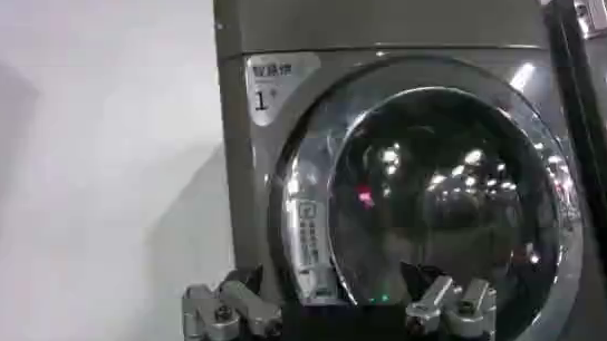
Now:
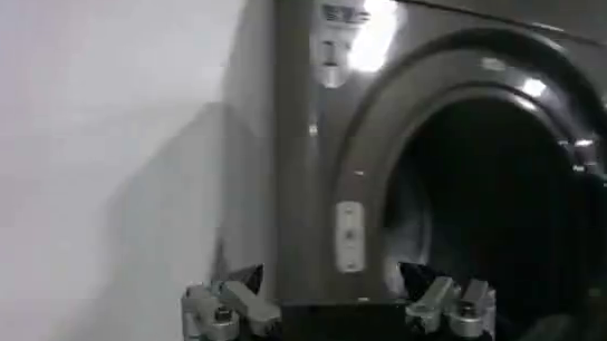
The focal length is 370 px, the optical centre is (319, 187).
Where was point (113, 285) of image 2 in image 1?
[155, 306]
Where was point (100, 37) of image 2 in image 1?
[128, 103]
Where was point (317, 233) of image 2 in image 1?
[262, 236]
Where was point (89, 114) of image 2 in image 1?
[125, 166]
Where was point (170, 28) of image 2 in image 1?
[182, 86]
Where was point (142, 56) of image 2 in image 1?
[162, 113]
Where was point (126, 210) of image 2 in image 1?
[160, 241]
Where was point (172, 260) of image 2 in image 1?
[201, 280]
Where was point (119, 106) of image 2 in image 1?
[148, 156]
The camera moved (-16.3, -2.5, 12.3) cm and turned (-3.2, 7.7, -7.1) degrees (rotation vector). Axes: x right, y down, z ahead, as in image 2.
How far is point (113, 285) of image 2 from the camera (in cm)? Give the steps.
Match in image 1: (155, 306)
Lens distortion: small
With the camera's turn undone = (155, 306) rotated by (3.2, -7.7, 7.1) degrees = (81, 266)
Shift in x = 81 - 113 = -32 px
Pixels from centre = 81 - 319 = -238 px
Depth = (focal length * move right - pixels from centre * move ahead) / shift = (370 * (-16.3) - (-238) * 12.3) / (-32) = (-6031 - (-2927.4)) / (-32) = -3103.6 / (-32) = 97.0 cm
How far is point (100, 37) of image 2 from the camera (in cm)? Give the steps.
Match in image 1: (128, 103)
Lens distortion: small
With the camera's turn undone = (128, 103) rotated by (3.2, -7.7, 7.1) degrees = (71, 44)
Shift in x = 71 - 100 = -29 px
Pixels from centre = 71 - 319 = -248 px
Depth = (focal length * move right - pixels from centre * move ahead) / shift = (370 * (-16.3) - (-248) * 12.3) / (-29) = (-6031 - (-3050.4)) / (-29) = -2980.6 / (-29) = 102.8 cm
